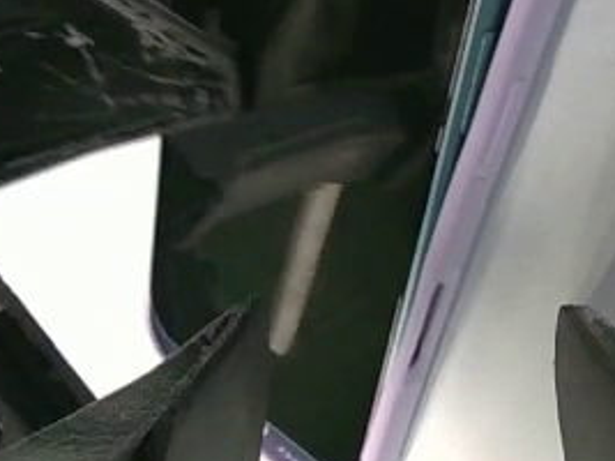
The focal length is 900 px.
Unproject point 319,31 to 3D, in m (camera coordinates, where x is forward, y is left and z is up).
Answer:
(0.161, -0.002, 0.035)

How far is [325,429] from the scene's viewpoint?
7.32 inches

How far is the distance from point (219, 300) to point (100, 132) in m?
0.052

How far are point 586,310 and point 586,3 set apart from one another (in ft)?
0.160

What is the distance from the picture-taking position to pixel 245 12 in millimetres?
174

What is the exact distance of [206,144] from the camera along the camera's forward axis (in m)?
0.192

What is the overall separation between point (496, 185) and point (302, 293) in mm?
46

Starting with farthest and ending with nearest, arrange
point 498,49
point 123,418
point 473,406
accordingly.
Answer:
point 473,406, point 498,49, point 123,418

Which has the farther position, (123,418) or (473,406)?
(473,406)

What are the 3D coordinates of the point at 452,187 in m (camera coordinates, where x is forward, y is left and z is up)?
(0.153, -0.025, 0.007)

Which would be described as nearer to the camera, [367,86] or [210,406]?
[210,406]

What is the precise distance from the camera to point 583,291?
14.9 centimetres

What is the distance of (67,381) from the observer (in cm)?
30.7

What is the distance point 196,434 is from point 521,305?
3.00 inches

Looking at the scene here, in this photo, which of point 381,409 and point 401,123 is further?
point 381,409

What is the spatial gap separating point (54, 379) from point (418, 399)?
17.1 cm

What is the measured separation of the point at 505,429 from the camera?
6.58 inches

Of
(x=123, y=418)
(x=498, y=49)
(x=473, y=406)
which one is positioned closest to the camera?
(x=123, y=418)

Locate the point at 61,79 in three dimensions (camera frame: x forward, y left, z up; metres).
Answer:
(0.159, 0.042, 0.026)

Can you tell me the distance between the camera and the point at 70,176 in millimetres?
260

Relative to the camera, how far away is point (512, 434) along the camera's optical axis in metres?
0.166

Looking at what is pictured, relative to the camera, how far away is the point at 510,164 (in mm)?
155
